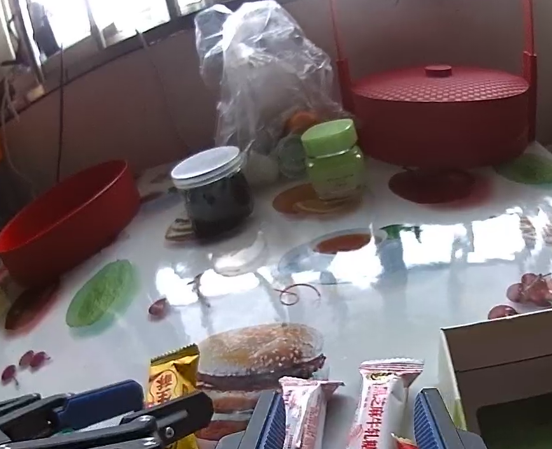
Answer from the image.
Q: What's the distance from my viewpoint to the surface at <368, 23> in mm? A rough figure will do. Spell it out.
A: five hundred three millimetres
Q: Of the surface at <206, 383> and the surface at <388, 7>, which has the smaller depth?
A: the surface at <206, 383>
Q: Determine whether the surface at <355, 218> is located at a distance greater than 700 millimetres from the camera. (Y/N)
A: N
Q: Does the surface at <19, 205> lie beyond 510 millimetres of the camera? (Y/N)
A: Y
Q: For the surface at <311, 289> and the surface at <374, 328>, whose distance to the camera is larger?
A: the surface at <311, 289>
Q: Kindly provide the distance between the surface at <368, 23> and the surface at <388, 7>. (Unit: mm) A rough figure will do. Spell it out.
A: forty millimetres
